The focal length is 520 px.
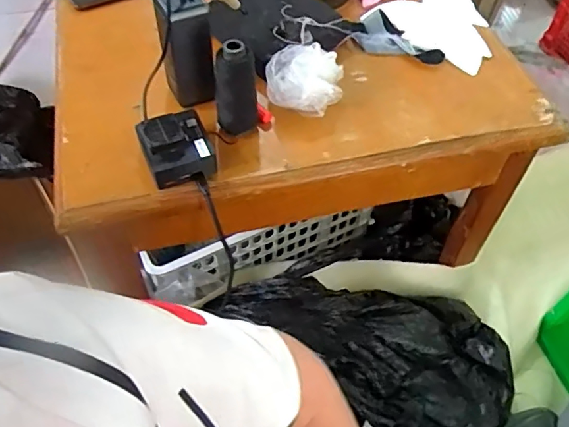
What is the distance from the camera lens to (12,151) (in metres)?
0.99

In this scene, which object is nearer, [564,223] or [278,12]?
[278,12]

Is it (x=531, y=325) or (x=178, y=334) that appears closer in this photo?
(x=178, y=334)

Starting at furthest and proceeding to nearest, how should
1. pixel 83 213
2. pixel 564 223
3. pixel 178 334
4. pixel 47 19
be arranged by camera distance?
pixel 47 19 > pixel 564 223 > pixel 83 213 > pixel 178 334

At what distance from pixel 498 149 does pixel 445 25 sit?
22.7 centimetres

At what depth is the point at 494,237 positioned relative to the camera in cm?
110.7

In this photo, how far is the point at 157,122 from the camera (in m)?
0.55

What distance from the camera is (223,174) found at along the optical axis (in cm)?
58.3

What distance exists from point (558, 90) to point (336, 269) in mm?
924

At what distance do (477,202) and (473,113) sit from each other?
0.18m

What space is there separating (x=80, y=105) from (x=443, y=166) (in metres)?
0.47

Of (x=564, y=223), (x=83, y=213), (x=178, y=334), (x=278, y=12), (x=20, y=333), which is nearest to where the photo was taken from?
(x=20, y=333)

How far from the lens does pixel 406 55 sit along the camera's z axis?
712 mm

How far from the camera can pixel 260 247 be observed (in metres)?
0.98

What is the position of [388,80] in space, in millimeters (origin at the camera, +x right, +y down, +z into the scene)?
(139, -177, 685)

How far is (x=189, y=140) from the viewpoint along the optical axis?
56.7cm

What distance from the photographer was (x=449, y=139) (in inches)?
24.43

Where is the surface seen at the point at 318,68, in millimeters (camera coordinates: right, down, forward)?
(41, -176, 627)

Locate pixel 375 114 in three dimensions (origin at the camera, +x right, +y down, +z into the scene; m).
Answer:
(0.114, -0.124, 0.645)

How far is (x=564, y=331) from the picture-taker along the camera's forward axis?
1055mm

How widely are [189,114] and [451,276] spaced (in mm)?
598

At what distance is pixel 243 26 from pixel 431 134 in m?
0.28

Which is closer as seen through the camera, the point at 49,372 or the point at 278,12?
the point at 49,372
